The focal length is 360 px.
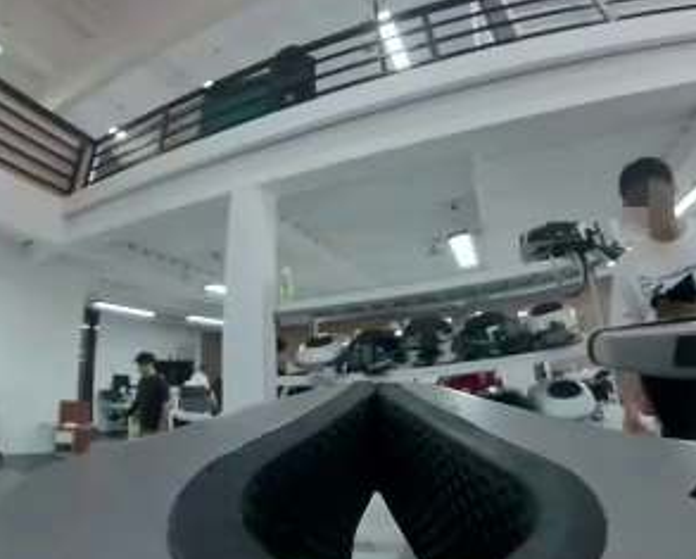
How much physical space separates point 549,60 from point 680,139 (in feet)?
5.488

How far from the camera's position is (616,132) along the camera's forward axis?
196.7 centimetres

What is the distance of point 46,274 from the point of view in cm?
335.2

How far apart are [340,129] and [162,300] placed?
188.63 inches

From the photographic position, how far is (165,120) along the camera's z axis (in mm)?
2796

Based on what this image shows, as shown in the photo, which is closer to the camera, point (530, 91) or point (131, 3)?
point (530, 91)

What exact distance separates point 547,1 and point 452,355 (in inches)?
93.24

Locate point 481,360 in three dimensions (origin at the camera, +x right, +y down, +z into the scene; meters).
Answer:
(0.565, 0.360, 1.508)

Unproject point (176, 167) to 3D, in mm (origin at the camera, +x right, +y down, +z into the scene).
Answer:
(-1162, -718, 2208)

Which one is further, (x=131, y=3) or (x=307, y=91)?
(x=131, y=3)

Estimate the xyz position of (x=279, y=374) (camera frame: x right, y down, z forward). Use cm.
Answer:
(-38.7, 54.4, 204.4)

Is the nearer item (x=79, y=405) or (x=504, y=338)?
(x=504, y=338)

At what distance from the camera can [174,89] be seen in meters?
5.067

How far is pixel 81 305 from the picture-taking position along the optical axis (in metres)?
3.739

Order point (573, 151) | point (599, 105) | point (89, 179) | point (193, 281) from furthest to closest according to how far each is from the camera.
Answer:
1. point (193, 281)
2. point (89, 179)
3. point (573, 151)
4. point (599, 105)

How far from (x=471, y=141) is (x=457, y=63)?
0.433 metres

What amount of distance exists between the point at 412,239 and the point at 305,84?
77.15 inches

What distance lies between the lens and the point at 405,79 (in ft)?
5.572

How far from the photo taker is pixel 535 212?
2.988m

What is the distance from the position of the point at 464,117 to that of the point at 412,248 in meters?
2.384

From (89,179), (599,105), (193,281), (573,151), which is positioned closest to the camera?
(599,105)

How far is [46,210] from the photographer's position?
261.0 centimetres

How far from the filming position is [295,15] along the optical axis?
13.110 ft
